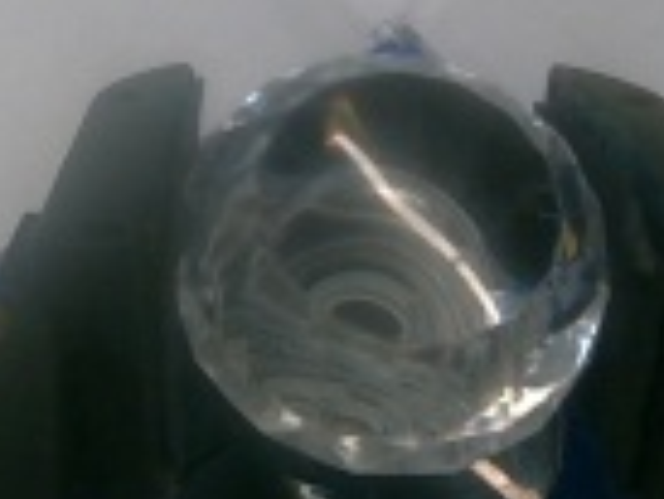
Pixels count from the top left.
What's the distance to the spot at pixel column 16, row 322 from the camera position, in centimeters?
7.4 centimeters
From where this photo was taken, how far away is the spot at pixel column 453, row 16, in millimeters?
190 millimeters
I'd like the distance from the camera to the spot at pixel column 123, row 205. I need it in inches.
3.2 inches
